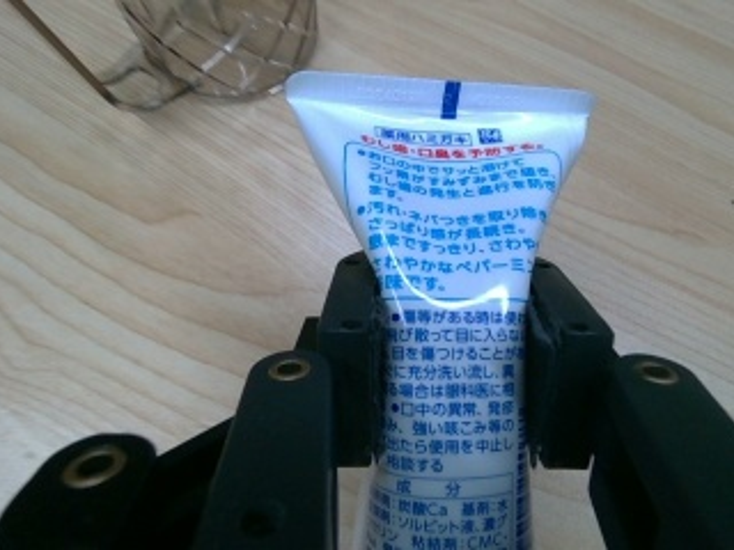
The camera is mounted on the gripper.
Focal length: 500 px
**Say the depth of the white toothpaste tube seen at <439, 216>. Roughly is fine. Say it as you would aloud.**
Nine centimetres.

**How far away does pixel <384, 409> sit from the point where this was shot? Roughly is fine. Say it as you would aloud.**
Eight centimetres.

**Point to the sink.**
No sink visible.

